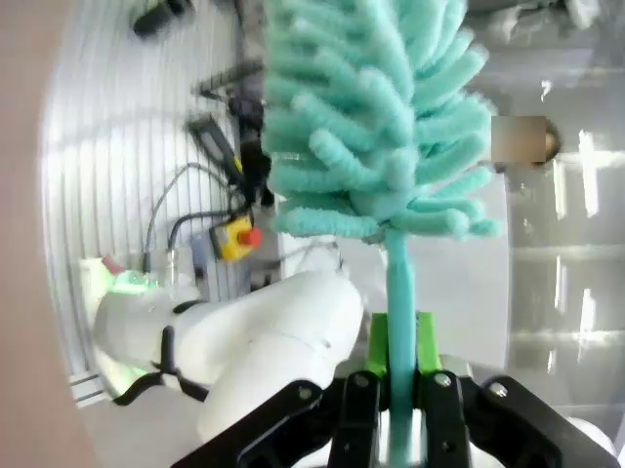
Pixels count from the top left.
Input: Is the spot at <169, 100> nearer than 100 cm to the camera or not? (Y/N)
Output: Y
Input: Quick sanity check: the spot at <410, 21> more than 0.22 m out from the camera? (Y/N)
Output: N
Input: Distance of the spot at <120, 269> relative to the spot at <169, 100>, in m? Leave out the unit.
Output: 0.343
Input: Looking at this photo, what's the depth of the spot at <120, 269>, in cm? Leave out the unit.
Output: 51.7
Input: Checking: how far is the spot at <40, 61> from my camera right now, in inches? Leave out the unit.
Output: 11.3
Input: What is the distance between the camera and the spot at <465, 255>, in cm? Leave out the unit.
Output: 61.8
